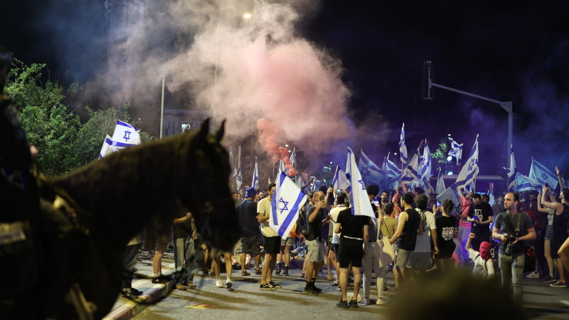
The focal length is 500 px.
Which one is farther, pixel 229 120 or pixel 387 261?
pixel 229 120

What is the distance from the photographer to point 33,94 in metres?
20.1

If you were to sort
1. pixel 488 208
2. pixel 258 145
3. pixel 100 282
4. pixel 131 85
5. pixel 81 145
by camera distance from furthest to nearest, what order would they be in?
pixel 258 145 → pixel 131 85 → pixel 81 145 → pixel 488 208 → pixel 100 282

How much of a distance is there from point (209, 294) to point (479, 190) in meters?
44.1

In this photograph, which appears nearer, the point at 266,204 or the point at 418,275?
the point at 418,275

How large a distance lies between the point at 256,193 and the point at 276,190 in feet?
4.43

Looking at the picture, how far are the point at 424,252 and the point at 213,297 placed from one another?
4360 mm

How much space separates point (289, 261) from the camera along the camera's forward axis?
50.9 ft

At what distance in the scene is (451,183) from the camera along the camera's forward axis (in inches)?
1772

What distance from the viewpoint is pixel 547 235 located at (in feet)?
43.5

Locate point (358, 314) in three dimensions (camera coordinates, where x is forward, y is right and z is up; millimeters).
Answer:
(8805, 1299, -2702)

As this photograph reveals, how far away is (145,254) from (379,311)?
7325 millimetres

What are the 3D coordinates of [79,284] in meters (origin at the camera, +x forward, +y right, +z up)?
(2.79, -1.13, -0.69)

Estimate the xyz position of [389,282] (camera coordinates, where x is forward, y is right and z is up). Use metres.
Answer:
(12.70, 2.64, -3.09)

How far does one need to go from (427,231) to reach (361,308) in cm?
219

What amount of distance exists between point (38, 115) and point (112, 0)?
10364 millimetres

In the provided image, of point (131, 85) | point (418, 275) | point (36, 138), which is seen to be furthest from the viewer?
point (131, 85)

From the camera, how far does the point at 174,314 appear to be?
834 cm

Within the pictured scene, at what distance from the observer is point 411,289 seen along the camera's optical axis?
1.18 m

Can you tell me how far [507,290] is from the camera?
1135 millimetres

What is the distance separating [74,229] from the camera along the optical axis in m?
2.73

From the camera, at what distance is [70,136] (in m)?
19.9

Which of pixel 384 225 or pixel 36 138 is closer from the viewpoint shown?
pixel 384 225
